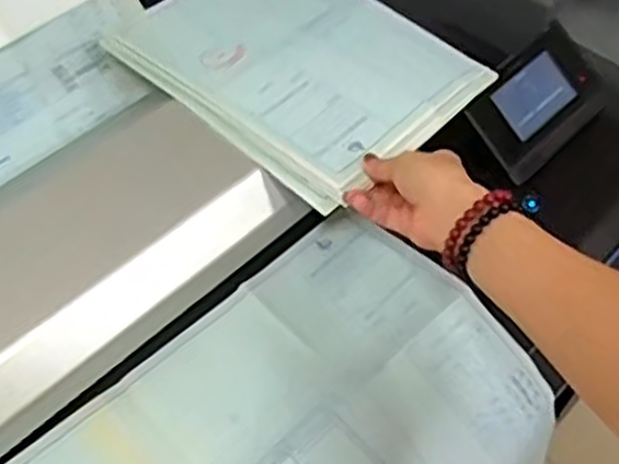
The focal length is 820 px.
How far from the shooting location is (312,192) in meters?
0.668

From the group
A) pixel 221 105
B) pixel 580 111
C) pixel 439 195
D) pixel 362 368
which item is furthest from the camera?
pixel 580 111

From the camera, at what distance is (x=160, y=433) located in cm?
61.9

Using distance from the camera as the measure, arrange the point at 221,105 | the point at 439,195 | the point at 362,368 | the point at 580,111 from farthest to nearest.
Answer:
1. the point at 580,111
2. the point at 221,105
3. the point at 362,368
4. the point at 439,195

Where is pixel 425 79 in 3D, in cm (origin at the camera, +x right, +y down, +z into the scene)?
(10.4, -13.6, 72.5)

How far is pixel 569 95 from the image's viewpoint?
2.598ft

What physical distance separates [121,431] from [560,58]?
54.2 cm

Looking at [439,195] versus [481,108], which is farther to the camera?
[481,108]

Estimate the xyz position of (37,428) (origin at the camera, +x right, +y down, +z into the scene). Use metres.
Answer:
(-0.208, 0.150, 0.628)

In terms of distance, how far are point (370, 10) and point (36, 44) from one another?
12.63 inches

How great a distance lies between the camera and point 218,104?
708mm

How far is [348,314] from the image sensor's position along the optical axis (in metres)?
0.675

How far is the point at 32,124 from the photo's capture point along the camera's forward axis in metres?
0.767

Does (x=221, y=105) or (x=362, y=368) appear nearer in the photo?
(x=362, y=368)

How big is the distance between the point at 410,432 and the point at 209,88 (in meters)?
0.344

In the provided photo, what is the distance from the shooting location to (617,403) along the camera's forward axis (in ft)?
1.425

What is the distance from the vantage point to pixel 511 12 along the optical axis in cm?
104.4

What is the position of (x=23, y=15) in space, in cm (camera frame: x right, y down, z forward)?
(-26.2, -19.8, 75.1)

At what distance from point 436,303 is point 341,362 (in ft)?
0.312

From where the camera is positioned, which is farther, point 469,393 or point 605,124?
point 605,124

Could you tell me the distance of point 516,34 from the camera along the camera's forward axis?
1.069 metres

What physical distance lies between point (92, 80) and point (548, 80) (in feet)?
1.473

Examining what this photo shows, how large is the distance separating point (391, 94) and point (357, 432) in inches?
11.49
